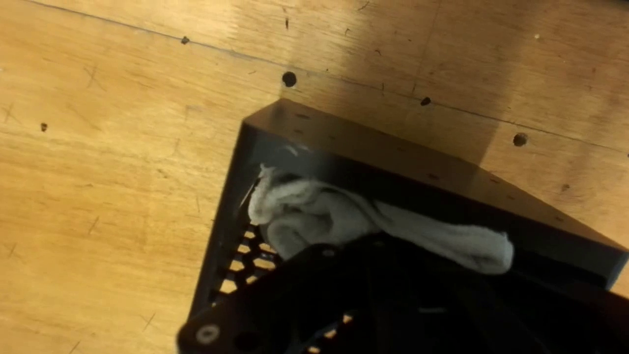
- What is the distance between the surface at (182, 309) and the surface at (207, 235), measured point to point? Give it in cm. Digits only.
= 7
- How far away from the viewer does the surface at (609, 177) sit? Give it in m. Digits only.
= 0.25
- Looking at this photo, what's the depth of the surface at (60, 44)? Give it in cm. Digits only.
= 23
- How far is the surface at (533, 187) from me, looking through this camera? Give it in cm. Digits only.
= 25
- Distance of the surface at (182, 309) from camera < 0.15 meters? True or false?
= False.
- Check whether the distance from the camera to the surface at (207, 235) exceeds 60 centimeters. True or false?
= False.
